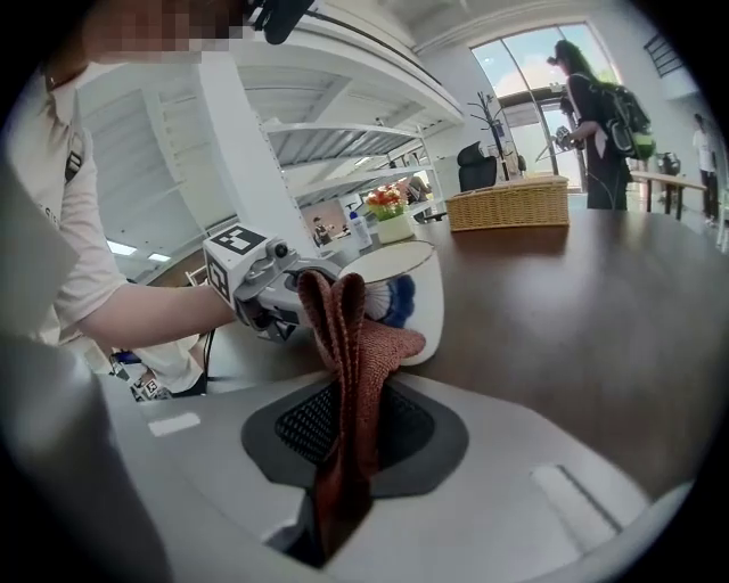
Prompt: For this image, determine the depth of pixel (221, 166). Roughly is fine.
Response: 24 inches

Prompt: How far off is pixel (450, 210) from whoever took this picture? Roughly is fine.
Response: 17 inches

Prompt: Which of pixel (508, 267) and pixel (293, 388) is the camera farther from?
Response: pixel (508, 267)

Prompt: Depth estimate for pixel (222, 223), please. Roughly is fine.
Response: 162 inches

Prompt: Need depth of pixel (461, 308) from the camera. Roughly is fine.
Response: 7 inches

